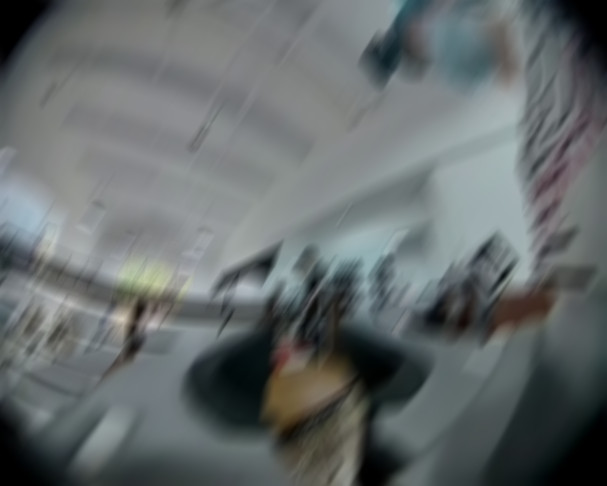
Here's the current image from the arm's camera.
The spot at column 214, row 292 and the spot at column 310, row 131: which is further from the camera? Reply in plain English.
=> The spot at column 214, row 292 lies farther out.
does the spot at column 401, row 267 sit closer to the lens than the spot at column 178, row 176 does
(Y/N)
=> N
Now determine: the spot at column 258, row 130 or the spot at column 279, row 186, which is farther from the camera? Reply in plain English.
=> the spot at column 279, row 186
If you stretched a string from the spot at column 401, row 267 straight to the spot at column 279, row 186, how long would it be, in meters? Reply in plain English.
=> I'd say 5.52 metres.
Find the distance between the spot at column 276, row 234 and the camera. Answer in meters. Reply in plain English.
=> Roughly 2.95 metres from the viewpoint.
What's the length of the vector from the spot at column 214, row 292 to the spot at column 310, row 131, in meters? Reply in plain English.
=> It's about 7.33 metres.
